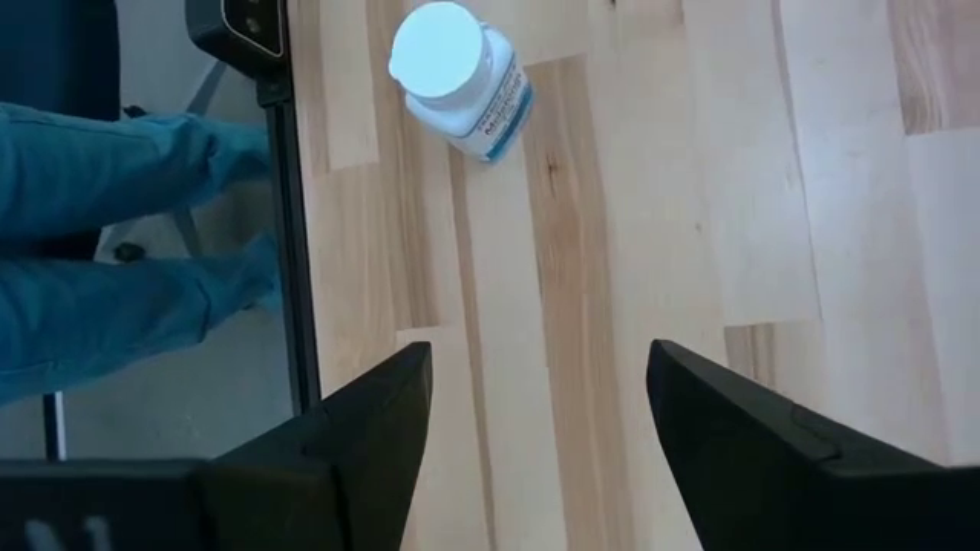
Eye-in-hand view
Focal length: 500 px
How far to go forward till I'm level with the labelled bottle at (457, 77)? 116 millimetres.
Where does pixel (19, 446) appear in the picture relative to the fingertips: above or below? Below.
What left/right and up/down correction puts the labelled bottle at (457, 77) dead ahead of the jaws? Left by 27 millimetres, then up by 62 millimetres.
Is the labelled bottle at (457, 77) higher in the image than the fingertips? Yes.
